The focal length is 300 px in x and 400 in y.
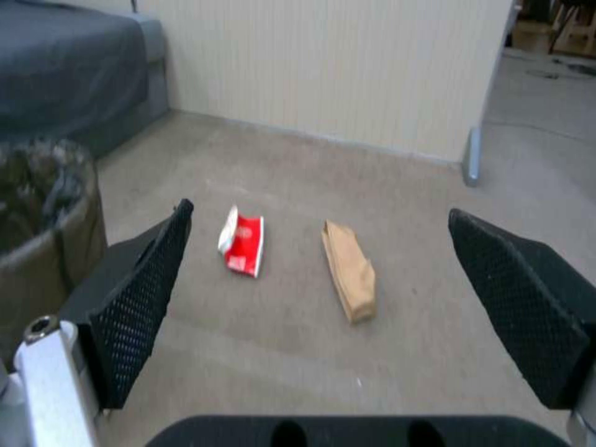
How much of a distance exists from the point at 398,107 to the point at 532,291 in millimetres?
1138

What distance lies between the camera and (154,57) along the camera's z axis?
3.793 ft

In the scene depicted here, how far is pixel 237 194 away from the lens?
906 mm

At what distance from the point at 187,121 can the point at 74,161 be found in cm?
92.1

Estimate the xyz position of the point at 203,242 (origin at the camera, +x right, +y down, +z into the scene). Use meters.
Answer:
(-0.236, 0.036, 0.745)

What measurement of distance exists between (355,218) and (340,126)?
438 mm

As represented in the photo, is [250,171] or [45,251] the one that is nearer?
[45,251]

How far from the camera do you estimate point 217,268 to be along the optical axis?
68.6cm

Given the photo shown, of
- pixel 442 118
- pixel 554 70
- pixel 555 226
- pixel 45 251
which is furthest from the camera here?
pixel 554 70

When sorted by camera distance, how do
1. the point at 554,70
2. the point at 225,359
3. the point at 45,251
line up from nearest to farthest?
the point at 45,251
the point at 225,359
the point at 554,70

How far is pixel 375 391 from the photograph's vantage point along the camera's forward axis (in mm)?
503

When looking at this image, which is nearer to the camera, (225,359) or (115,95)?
(225,359)

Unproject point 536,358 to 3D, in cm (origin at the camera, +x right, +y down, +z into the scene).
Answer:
(6.5, 2.8, 8.2)

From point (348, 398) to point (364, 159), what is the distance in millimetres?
760

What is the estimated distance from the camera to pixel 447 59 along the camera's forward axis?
3.386 feet

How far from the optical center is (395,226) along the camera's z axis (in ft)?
2.76

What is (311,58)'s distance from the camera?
113.2 centimetres

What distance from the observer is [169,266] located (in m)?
0.11

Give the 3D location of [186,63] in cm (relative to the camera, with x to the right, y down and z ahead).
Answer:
(-46.5, -49.5, 124.5)

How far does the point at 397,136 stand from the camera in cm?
116.4

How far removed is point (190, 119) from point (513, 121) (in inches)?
62.86

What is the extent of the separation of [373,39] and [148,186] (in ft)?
2.74

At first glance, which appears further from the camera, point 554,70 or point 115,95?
point 554,70
